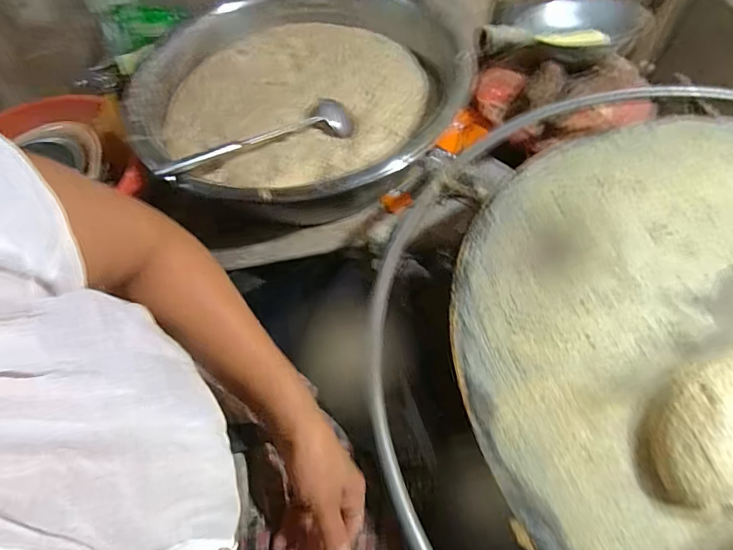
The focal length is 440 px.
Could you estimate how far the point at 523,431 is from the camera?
0.41m

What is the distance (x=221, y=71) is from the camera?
0.90 metres

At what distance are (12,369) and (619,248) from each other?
0.54 metres

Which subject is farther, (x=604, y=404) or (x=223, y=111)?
(x=223, y=111)

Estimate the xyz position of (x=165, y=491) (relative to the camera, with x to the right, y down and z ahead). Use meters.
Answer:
(-0.105, 0.113, 0.229)

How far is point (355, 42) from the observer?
90.9cm

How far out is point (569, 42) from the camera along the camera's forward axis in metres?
0.79

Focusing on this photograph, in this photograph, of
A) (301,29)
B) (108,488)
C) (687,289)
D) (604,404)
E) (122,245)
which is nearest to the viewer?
(108,488)

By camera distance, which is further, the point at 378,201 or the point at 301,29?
the point at 301,29

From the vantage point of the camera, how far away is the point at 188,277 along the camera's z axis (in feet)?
1.19

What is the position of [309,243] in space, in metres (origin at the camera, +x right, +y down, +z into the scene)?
(-0.104, -0.057, 0.796)

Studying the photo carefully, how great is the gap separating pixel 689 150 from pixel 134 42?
1075 millimetres

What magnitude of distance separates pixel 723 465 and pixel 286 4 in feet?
3.42

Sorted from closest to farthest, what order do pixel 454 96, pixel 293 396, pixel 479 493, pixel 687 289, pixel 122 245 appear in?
pixel 122 245, pixel 293 396, pixel 687 289, pixel 454 96, pixel 479 493

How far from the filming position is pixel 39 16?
927 mm

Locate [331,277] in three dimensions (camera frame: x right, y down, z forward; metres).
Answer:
(-0.063, 0.005, 0.798)

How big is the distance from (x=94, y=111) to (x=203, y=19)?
0.29m

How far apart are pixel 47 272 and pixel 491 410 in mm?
368

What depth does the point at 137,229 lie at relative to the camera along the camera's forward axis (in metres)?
0.33

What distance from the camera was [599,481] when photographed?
1.237 ft

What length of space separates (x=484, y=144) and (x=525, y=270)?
0.24 m

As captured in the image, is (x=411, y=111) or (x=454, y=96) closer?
(x=454, y=96)

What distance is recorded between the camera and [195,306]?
1.196 feet
